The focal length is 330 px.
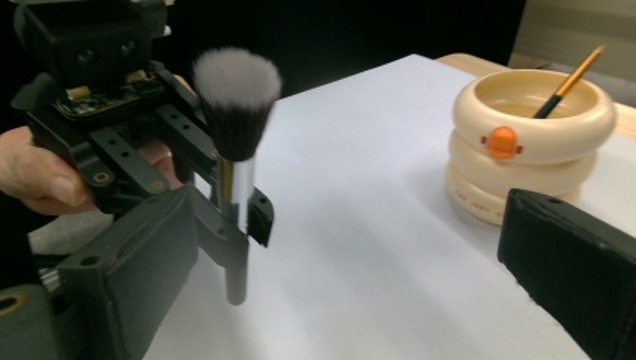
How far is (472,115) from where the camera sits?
0.234 meters

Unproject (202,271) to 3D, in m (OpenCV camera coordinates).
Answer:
(-0.099, 0.079, 0.280)

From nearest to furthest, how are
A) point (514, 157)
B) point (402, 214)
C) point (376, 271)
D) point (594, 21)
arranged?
point (514, 157)
point (376, 271)
point (402, 214)
point (594, 21)

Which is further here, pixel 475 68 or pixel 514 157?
pixel 475 68

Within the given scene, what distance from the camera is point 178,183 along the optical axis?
207mm

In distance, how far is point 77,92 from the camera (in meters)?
0.154

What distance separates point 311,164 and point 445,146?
0.150 metres

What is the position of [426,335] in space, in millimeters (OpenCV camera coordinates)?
(70, 101, 211)

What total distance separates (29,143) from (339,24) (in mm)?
796

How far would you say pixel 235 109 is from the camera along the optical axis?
0.089 m

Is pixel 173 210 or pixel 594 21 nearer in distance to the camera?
pixel 173 210

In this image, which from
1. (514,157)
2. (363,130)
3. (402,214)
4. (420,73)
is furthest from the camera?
(420,73)

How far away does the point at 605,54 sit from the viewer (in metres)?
1.164

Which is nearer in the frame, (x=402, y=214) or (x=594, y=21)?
(x=402, y=214)

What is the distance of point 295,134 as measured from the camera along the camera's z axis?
0.432 metres

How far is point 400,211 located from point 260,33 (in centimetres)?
62.8

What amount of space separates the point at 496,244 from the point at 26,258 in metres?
0.478

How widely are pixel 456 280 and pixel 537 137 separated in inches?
4.41

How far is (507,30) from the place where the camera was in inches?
44.88

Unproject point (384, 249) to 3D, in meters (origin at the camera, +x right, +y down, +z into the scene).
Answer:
(0.054, 0.057, 0.269)

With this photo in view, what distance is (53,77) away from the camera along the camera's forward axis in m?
0.149

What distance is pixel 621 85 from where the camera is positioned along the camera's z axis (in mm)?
1136

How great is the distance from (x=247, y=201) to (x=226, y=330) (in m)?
0.152
